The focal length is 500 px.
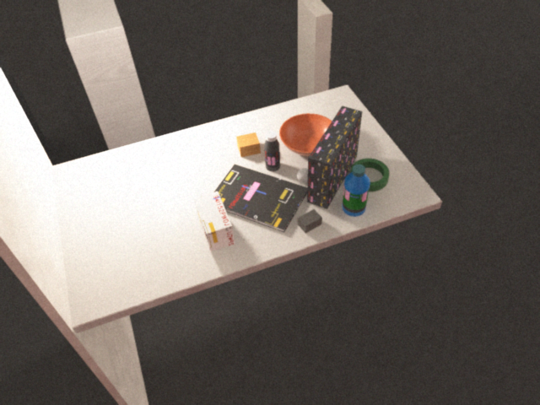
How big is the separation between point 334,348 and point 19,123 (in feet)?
4.487

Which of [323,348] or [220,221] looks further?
[323,348]

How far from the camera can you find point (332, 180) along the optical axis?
4.085ft

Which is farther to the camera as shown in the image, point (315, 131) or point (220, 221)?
point (315, 131)

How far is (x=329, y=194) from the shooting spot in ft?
4.161

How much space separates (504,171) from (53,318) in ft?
7.365

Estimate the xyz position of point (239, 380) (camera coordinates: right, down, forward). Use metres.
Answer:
(-0.116, 0.675, 1.889)

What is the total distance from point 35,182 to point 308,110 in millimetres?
814

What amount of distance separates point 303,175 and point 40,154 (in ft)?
2.335

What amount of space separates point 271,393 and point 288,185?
0.911 m

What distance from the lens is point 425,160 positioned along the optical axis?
260.0 centimetres

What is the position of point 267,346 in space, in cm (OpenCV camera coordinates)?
(-1.2, 56.9, 197.4)

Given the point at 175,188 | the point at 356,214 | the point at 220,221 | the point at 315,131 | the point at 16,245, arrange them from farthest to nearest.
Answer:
the point at 315,131
the point at 175,188
the point at 356,214
the point at 220,221
the point at 16,245

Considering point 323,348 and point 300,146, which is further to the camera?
point 323,348

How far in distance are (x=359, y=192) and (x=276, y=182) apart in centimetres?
24.9

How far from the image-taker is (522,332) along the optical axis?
77.34 inches

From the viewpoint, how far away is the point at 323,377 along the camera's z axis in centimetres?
188.4

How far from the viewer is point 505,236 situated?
2.266m

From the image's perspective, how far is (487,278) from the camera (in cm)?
212.9

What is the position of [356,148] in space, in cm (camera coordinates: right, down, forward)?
(23.9, -14.8, 138.2)

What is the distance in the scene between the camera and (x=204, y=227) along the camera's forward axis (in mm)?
1185

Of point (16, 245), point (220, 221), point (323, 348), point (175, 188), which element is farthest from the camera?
point (323, 348)

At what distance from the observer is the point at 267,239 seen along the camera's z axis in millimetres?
1247
